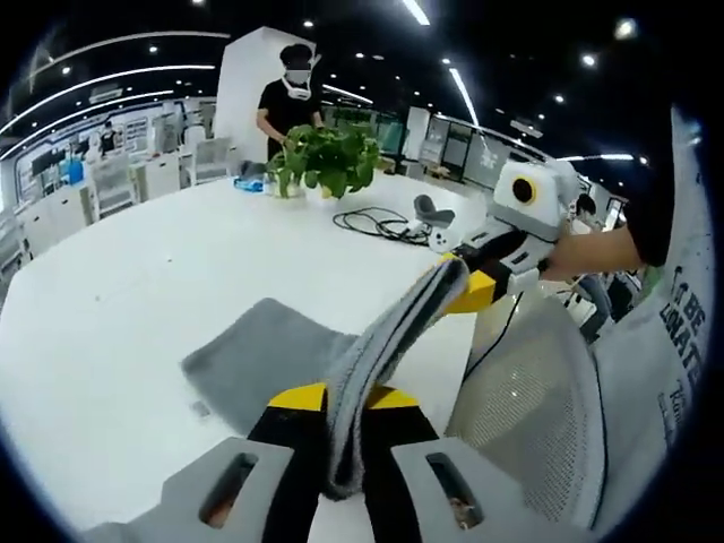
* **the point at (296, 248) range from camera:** 54.2 centimeters.
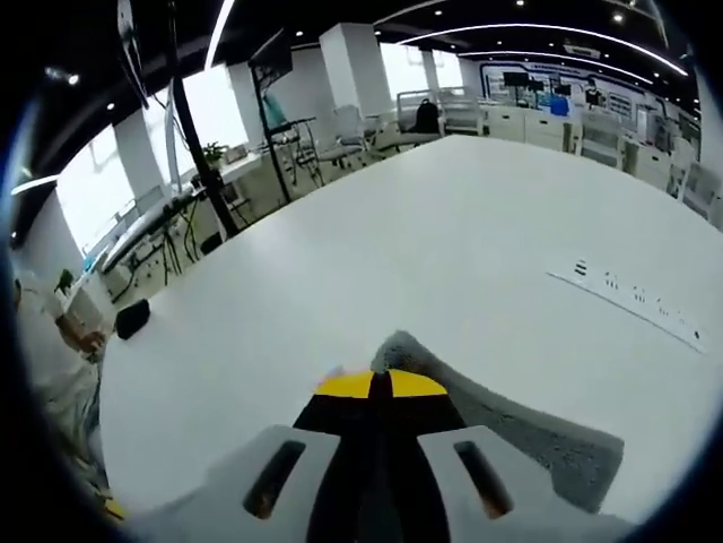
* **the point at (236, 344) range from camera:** 19.5 centimeters.
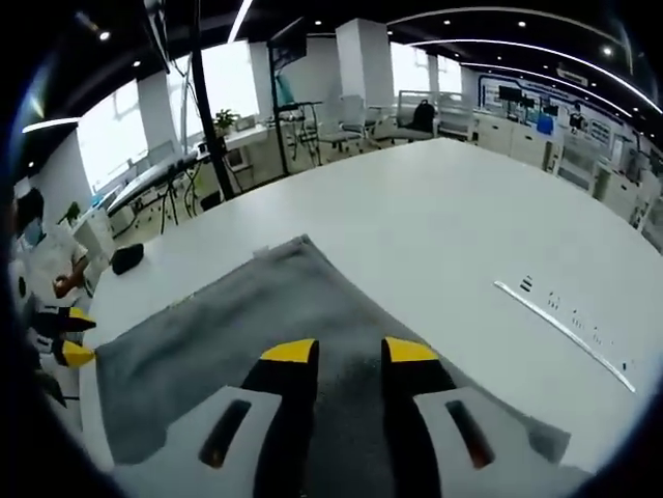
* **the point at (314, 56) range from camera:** 346.5 centimeters.
